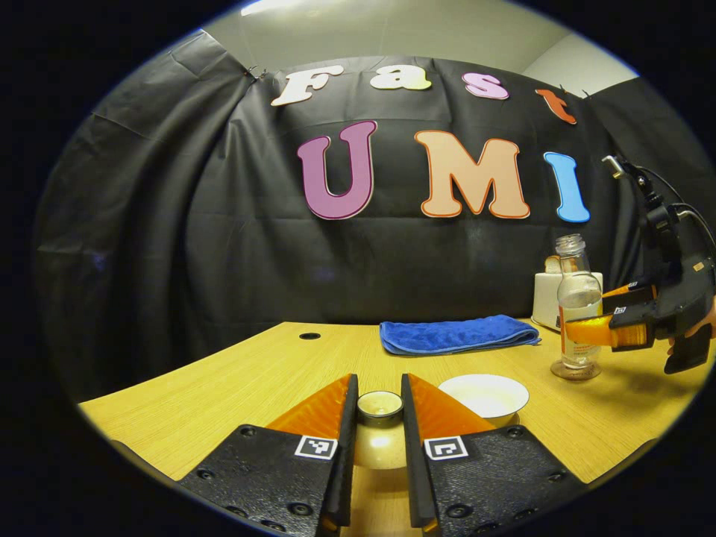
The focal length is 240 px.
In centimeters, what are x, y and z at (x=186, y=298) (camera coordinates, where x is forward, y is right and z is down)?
(54.7, -48.8, 9.2)

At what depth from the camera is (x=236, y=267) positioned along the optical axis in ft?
2.184

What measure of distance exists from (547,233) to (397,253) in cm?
47.7

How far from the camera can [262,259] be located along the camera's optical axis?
0.699m

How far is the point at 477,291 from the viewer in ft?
1.978

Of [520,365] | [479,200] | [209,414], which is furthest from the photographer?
[479,200]

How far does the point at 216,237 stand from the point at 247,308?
26.3cm

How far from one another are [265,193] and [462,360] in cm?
73.7

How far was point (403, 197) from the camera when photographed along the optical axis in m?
0.631

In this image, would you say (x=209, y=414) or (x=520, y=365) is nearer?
(x=209, y=414)

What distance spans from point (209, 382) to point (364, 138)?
775 millimetres

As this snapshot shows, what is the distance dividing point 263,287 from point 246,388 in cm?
47.0

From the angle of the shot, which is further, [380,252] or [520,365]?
[380,252]

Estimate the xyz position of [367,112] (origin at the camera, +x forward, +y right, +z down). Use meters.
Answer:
(0.648, 0.017, -0.601)

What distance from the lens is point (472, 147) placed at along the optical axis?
579 millimetres

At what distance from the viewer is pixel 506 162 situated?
1.819ft

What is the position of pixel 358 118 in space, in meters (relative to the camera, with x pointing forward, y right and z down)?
(0.656, -0.012, -0.573)

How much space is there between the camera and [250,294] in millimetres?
696

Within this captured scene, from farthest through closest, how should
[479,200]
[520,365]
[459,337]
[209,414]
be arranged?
[479,200] → [459,337] → [520,365] → [209,414]

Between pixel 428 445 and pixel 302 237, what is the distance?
2.266ft

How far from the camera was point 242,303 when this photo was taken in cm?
67.8

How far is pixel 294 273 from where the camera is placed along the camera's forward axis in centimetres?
70.8

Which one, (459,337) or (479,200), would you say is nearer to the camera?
(459,337)
